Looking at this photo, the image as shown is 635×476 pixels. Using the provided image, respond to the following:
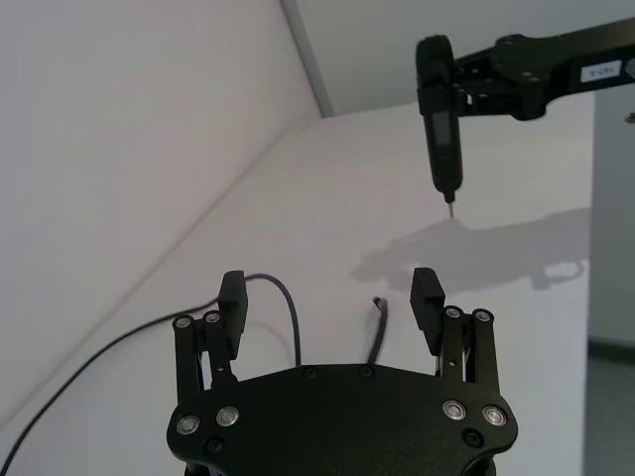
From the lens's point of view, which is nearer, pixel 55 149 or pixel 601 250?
pixel 55 149

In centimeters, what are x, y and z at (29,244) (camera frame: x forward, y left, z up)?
(41.0, 30.5, -0.5)

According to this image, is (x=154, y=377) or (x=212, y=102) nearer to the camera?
(x=154, y=377)

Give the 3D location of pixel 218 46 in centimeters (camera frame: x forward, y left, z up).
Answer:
(64.8, 16.3, 32.3)

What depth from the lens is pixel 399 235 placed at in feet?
1.451

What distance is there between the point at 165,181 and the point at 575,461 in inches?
21.28

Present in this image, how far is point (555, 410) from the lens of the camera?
24.5cm

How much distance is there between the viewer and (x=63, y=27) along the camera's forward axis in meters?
0.425

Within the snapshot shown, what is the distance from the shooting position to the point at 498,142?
554 mm

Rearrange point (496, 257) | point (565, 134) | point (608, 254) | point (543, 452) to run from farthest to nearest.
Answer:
point (608, 254)
point (565, 134)
point (496, 257)
point (543, 452)

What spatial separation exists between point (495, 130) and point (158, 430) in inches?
23.05

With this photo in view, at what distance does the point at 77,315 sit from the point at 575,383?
0.500 meters

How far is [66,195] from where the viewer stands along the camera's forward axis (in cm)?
44.1

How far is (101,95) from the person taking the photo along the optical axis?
18.36 inches

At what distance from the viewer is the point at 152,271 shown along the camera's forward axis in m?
0.549

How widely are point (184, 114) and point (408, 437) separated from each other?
58.4 centimetres

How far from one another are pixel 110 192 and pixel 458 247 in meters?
0.419

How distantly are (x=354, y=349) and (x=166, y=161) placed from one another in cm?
39.4

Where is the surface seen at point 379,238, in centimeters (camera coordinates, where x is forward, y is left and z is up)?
(44.8, -7.2, 0.1)

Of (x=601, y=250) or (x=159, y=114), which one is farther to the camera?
(x=601, y=250)

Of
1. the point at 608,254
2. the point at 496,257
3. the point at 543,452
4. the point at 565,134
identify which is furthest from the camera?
the point at 608,254

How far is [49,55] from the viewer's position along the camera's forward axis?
41.3cm

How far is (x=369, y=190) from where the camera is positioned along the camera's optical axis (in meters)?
0.550
